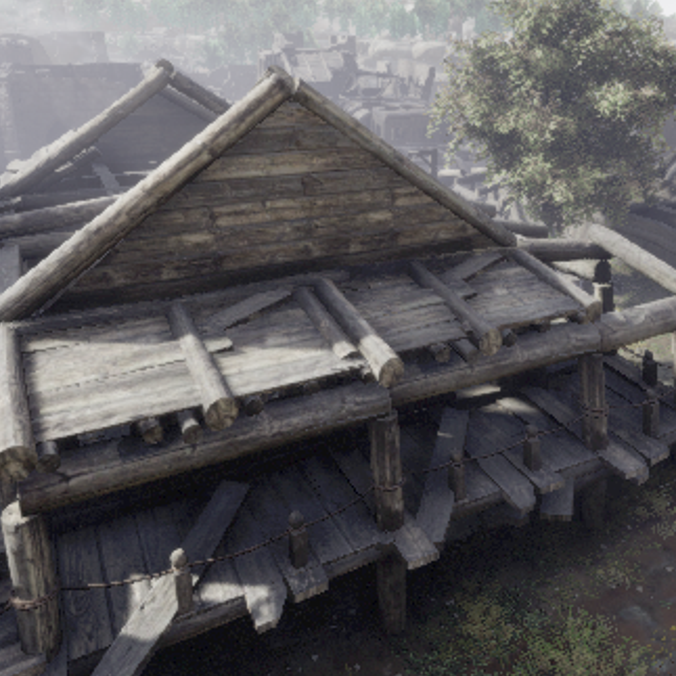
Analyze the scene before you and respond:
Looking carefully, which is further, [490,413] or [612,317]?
[490,413]

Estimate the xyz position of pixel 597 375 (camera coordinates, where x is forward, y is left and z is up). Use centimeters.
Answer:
(1115, -448, -63)

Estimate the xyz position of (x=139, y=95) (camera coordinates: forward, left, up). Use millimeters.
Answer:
(17449, 5034, 6303)

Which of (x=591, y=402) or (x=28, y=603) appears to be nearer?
(x=28, y=603)

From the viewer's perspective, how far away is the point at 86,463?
805cm

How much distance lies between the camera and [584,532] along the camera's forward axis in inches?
481

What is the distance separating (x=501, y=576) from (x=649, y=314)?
205 inches

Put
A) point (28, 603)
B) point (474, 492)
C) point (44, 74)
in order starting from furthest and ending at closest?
point (44, 74) > point (474, 492) > point (28, 603)

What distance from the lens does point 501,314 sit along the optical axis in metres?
10.5

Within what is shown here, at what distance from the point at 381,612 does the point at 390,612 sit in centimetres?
15

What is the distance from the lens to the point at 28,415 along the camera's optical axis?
809 cm

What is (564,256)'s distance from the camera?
42.9 feet

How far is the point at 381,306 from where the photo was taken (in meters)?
10.4

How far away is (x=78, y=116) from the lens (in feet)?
146

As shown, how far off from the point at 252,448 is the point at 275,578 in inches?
75.0

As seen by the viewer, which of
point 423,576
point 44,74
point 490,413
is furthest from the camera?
point 44,74

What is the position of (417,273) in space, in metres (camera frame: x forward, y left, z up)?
(11.32, -1.40, 1.14)

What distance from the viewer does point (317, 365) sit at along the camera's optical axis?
9.16 meters

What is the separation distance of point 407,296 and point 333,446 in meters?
2.89

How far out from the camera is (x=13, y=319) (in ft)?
31.0

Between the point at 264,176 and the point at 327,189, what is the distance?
1045 millimetres

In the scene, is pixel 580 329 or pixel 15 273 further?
pixel 15 273

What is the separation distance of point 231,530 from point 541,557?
5.46 metres
